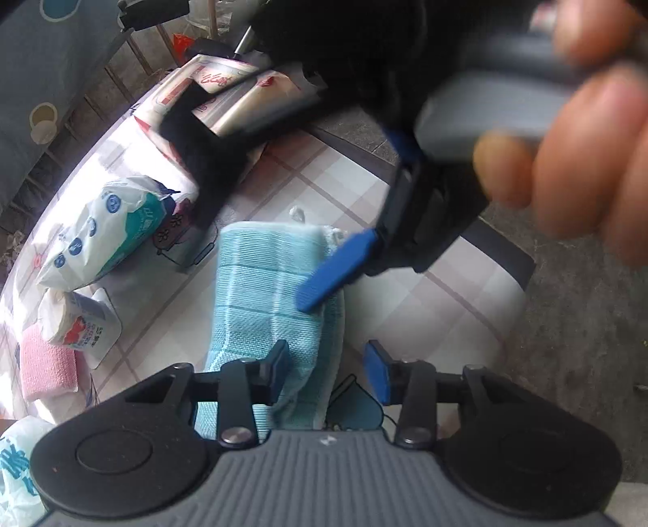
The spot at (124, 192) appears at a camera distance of 17.2 centimetres.
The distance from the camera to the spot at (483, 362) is 17.8 centimetres.
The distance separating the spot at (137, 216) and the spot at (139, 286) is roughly 8.3 centimetres.
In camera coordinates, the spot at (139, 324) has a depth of 22.5 centimetres.
